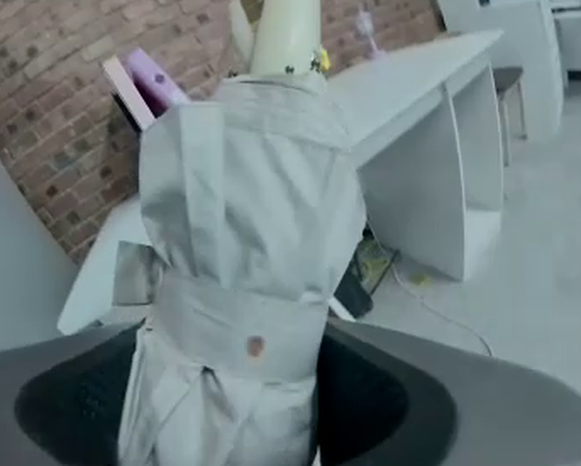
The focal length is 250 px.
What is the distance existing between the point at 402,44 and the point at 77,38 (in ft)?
5.213

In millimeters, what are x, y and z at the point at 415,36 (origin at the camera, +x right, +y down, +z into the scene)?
(828, -1137, 1267)

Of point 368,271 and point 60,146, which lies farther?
point 368,271

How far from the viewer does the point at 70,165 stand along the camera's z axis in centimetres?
61.1

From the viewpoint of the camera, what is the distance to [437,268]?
3.285ft

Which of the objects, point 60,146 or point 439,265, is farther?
point 439,265

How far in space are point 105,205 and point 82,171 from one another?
0.470 feet

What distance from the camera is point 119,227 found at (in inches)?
20.13

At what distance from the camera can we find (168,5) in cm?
59.4

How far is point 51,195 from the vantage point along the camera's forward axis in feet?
1.986

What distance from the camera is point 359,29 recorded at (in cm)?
86.2

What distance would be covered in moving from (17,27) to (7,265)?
2.524ft

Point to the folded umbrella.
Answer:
(236, 265)

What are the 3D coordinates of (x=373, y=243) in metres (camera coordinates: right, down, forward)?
(0.386, 0.051, 1.214)

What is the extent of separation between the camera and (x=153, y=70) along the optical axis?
0.463 metres

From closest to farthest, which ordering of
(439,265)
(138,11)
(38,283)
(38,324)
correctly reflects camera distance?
(38,324) < (38,283) < (138,11) < (439,265)

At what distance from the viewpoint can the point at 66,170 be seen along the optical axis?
2.001 ft

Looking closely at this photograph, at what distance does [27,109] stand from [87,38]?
1.014 ft
